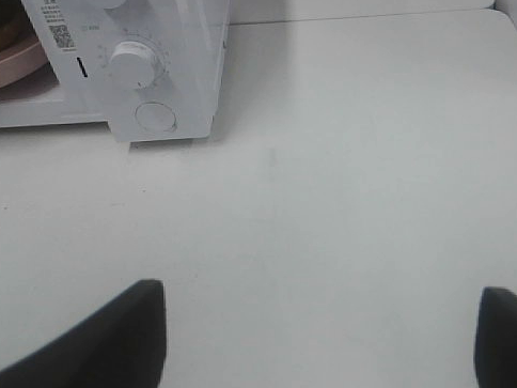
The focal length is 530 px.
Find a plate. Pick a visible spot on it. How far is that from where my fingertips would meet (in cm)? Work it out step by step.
Where the fingertips would meet: pixel (327, 320), depth ≈ 12.0 cm
Plate: pixel (11, 66), depth ≈ 50.8 cm
Forward = object depth - fingertip depth = 50.8 - 12.0 = 38.8 cm
Right of the fingertips ≈ -29.6 cm
Down from the fingertips ≈ -13.9 cm
Total distance = sqrt(forward^2 + right^2 + down^2) = sqrt(38.8^2 + (-29.6)^2 + (-13.9)^2) = 50.7 cm
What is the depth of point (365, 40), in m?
0.655
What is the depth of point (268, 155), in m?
0.519
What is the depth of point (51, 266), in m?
0.438
